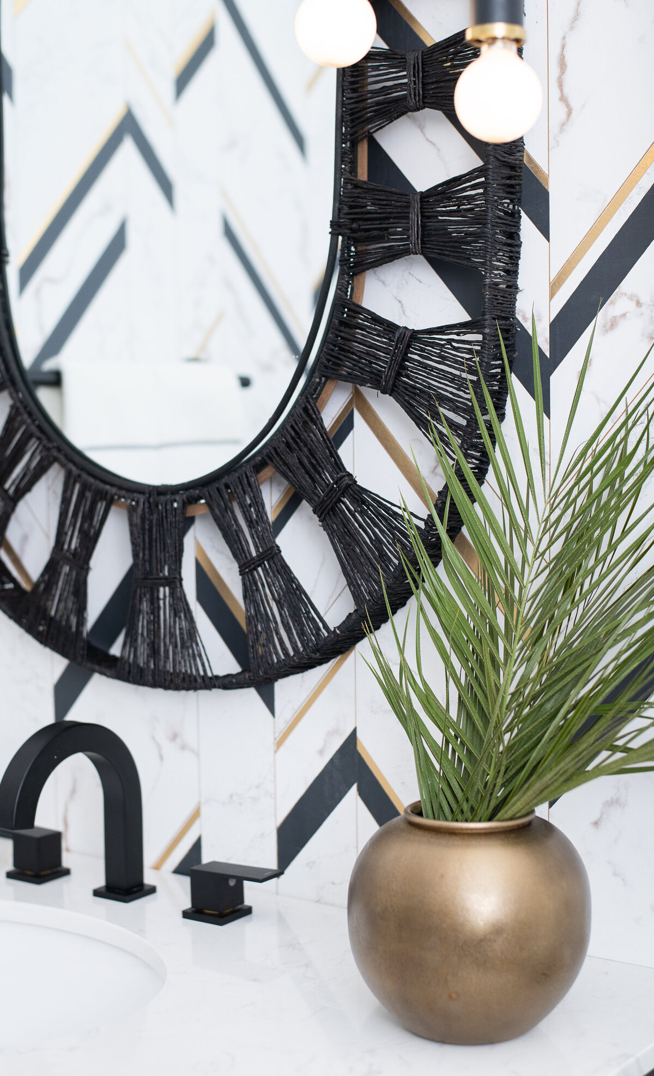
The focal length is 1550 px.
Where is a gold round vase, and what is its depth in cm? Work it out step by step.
Pixel: (468, 923)
Opposite edges: (347, 910), (588, 936)
Size in the image = sqrt((588 - 347)**2 + (936 - 910)**2) = 242 px
True size ~ 21.0 cm
Distance from the camera = focal length * true size / size in the image = 1550 * 21.0 / 242 = 134.5 cm
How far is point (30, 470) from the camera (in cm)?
191.0
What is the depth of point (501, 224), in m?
1.54
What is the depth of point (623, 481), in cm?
141.0
